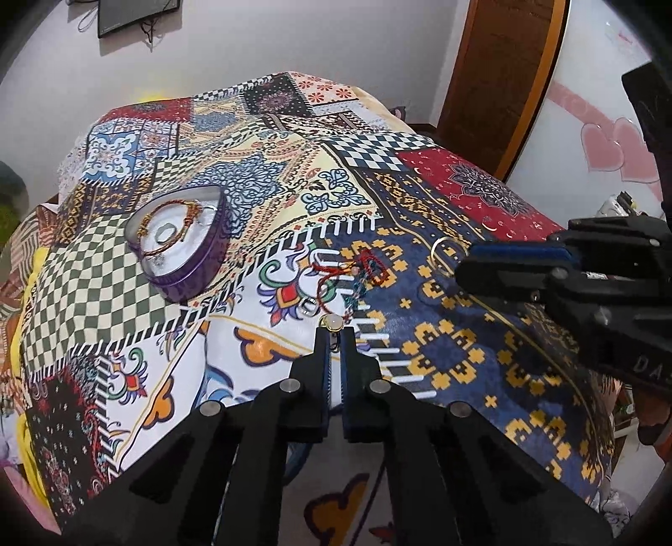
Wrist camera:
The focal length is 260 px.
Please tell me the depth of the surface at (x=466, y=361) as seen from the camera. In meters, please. 0.111 meters
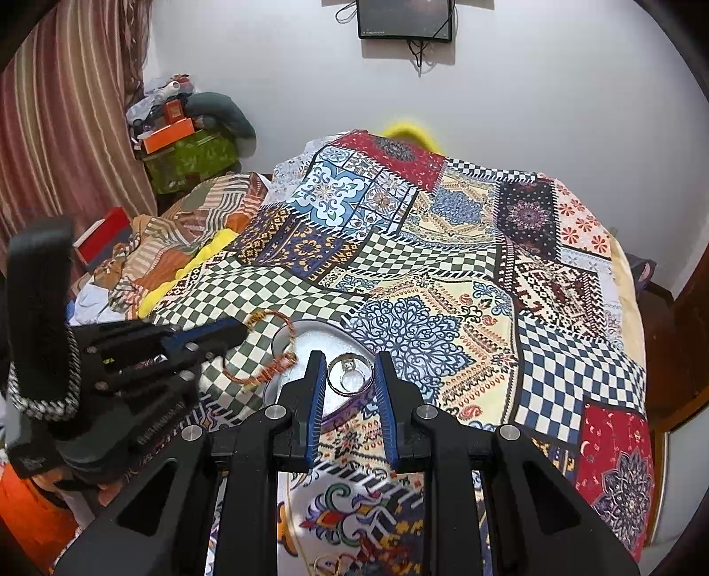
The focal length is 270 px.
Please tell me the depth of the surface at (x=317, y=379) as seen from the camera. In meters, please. 0.098 meters
